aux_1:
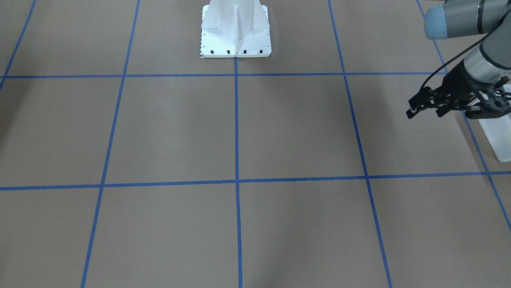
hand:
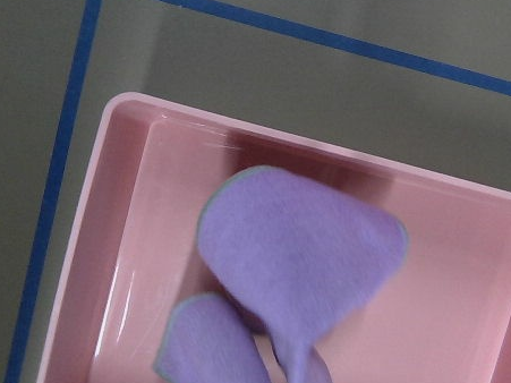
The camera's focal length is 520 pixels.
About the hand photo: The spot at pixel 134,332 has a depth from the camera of 39 cm.
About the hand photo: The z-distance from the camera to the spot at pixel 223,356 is 31 cm.
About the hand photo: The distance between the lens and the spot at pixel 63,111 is 37 cm.
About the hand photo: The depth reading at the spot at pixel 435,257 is 39 cm.
